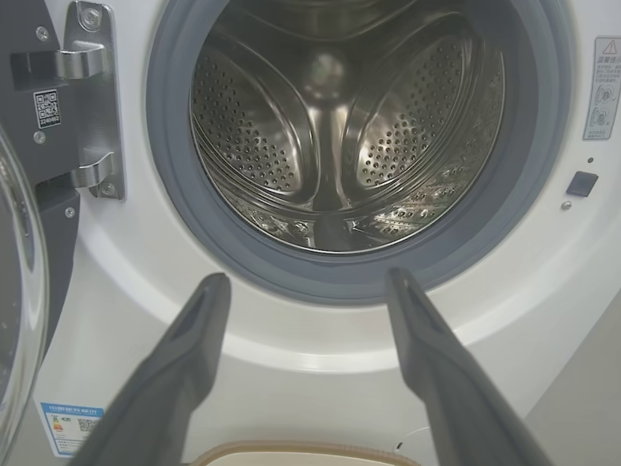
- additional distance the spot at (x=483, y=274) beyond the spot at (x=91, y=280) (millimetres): 54
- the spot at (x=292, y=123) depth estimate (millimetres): 597
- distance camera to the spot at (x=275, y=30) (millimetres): 509
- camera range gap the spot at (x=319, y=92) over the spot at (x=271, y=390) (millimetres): 149
